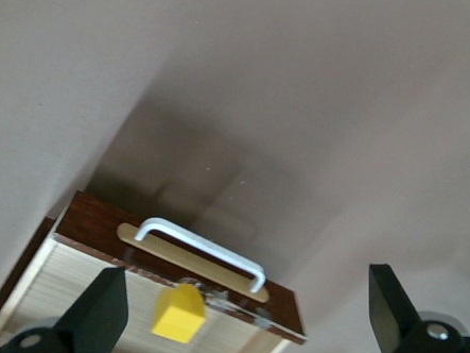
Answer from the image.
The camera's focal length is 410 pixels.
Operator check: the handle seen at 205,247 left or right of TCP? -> left
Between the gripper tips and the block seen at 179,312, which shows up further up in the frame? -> the gripper tips
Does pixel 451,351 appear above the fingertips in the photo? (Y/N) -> N
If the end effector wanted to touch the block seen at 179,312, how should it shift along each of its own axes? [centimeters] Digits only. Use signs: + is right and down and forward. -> [-9.8, 19.9, 29.6]
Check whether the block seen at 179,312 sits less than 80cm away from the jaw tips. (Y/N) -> Y
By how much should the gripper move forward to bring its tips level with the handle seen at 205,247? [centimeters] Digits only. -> 30.0
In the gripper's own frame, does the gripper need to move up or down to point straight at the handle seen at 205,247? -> down
